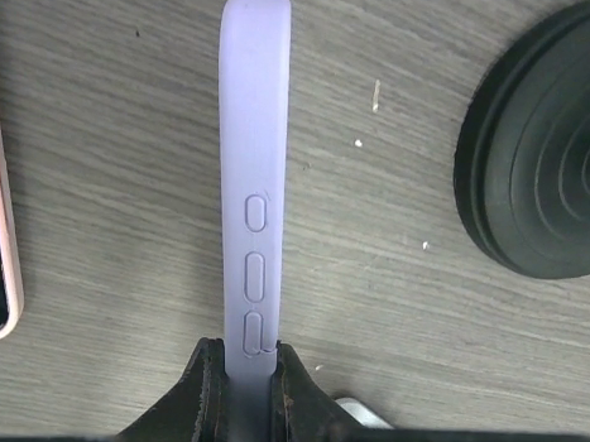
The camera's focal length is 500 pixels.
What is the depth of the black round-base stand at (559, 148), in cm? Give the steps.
Actual span ≈ 10.6 cm
Opposite edges: (559, 13), (559, 278)
Span in the image = 278 - 13 = 265 px
Depth = focal length · actual span / span in the image = 500 · 10.6 / 265 = 20.0 cm
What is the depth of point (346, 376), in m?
0.23
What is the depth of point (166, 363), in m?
0.21
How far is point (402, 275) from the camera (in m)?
0.22
